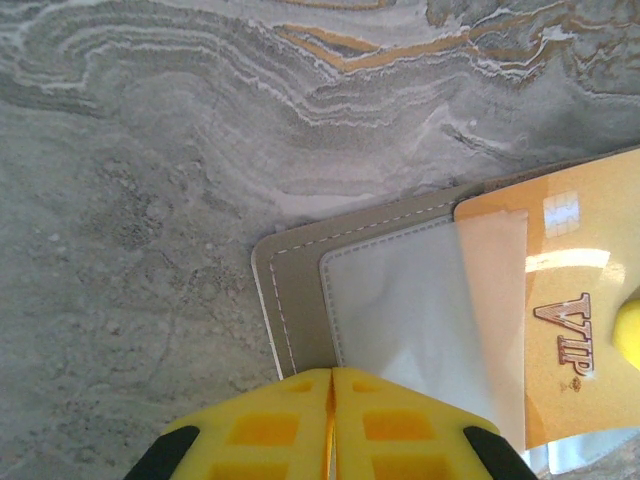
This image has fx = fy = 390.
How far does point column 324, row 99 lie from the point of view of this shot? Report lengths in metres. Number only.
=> 0.081
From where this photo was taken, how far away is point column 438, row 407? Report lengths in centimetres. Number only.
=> 6.9
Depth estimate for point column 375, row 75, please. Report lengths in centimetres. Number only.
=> 8.3
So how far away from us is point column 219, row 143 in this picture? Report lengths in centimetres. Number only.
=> 7.5
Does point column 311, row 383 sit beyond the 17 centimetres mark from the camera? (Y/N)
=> N
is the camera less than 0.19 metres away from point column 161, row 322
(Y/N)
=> Y
